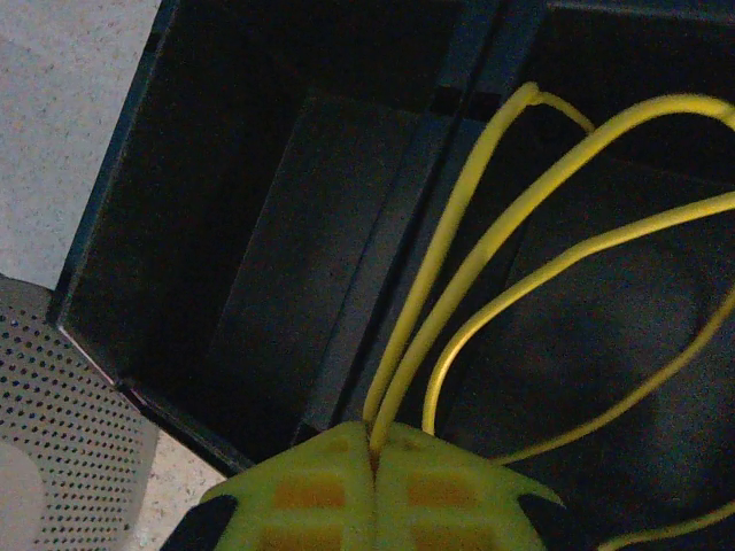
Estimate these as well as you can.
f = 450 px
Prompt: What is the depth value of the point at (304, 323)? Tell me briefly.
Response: Close to 20.4 cm.

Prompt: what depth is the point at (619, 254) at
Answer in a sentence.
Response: It's roughly 15.5 cm from the lens.

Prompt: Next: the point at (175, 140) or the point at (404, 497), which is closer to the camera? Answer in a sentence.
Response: The closer one is the point at (404, 497).

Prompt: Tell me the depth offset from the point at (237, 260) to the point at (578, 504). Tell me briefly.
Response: Looks like -7.4 cm.

